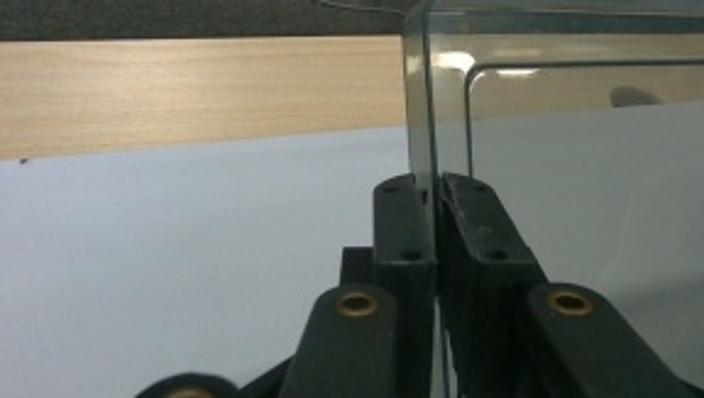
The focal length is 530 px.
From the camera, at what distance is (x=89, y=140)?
23.8cm

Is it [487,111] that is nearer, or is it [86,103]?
[487,111]

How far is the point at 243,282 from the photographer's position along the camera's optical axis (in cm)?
18.8

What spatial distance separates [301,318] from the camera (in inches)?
7.24

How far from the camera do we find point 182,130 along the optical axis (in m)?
0.25

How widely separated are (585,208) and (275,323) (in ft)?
0.36

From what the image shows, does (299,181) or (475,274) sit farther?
(299,181)

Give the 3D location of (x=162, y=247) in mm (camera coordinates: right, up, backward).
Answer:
(-66, -17, -190)

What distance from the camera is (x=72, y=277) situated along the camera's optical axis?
0.580 ft

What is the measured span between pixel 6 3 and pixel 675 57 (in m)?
1.38

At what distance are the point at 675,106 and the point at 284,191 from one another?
0.15 meters

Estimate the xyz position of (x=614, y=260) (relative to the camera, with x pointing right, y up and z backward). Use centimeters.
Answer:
(8.8, -2.1, -17.3)

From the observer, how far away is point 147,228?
19.3 cm

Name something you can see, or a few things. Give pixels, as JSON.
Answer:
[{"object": "clear lid", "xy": [651, 135]}]

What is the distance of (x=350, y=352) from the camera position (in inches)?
2.49

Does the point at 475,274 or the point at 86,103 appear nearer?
the point at 475,274

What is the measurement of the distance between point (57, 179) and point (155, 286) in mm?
57

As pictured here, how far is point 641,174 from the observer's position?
175 millimetres
